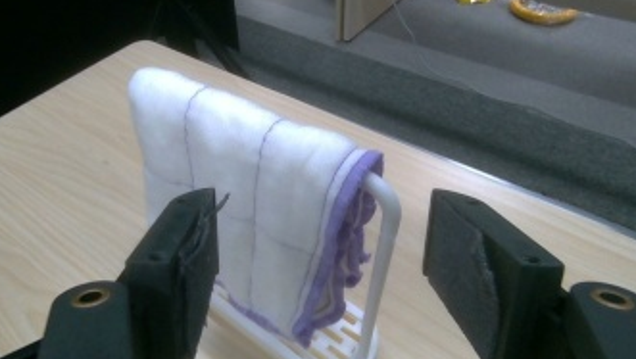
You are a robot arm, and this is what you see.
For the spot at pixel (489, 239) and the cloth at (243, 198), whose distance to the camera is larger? The cloth at (243, 198)
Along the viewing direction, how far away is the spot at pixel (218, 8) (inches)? 59.6 in
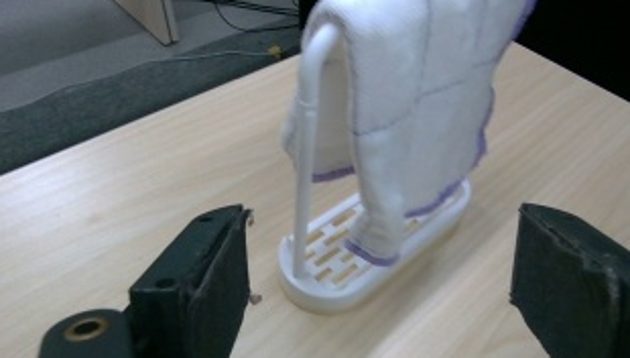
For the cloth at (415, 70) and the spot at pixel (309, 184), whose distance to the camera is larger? The spot at pixel (309, 184)
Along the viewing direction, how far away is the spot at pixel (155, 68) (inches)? 61.1 in
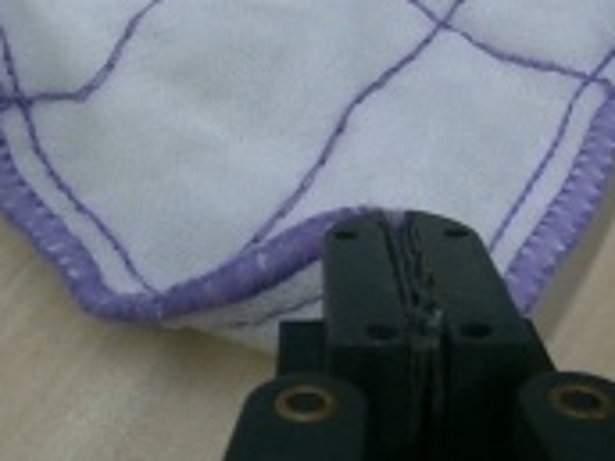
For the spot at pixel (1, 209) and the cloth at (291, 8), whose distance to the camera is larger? The cloth at (291, 8)
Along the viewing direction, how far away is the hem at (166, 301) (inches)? 4.5 in
